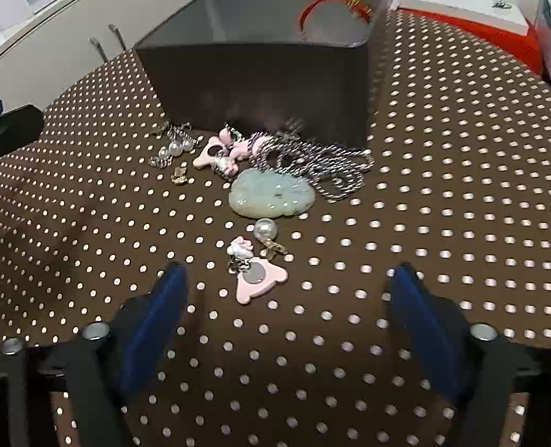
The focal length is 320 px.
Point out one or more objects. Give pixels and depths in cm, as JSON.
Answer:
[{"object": "jade pendant", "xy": [274, 198], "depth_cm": 16.2}, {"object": "pink bear charm", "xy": [261, 282], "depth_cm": 14.1}]

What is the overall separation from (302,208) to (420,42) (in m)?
0.20

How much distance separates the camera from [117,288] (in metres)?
0.15

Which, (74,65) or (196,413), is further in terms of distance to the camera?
(74,65)

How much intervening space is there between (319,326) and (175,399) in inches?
2.77

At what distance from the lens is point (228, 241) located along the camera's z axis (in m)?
0.16

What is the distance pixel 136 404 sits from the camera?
0.12m

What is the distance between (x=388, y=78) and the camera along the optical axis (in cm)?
21.2

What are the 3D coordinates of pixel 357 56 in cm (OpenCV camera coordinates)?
(3.6, -7.3, 12.6)

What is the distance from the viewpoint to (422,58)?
0.718ft

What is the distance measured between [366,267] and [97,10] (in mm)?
865

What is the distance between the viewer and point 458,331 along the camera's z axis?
0.07 meters

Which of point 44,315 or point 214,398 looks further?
point 44,315

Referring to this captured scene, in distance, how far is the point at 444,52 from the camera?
21.9cm

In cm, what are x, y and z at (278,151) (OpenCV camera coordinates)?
(0.2, -4.0, 18.0)

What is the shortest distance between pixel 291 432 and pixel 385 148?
0.15 meters

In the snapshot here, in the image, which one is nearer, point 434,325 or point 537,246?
point 434,325

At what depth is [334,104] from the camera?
154 millimetres
